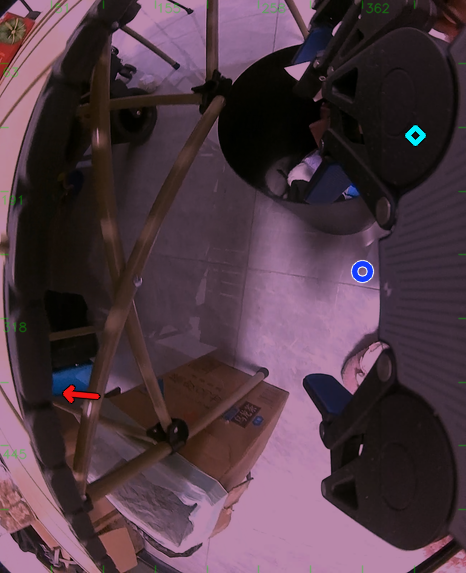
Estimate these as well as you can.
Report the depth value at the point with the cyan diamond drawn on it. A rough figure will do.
The depth at the point with the cyan diamond drawn on it is 4 cm.
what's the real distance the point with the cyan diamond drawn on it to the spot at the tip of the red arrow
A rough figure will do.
The estimated distance from the spot at the tip of the red arrow to the point with the cyan diamond drawn on it is 101 cm.
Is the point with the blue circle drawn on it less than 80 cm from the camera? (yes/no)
yes
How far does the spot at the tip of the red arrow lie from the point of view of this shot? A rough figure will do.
Along the camera's viewing axis, the spot at the tip of the red arrow is 72 cm out.
